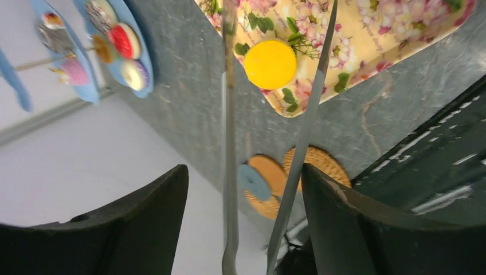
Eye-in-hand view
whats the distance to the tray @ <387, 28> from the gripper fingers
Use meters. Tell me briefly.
roughly 0.171 m
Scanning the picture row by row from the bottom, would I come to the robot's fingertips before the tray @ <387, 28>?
yes
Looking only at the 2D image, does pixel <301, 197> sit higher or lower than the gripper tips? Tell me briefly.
Pixel <301, 197> is lower in the 2D image.
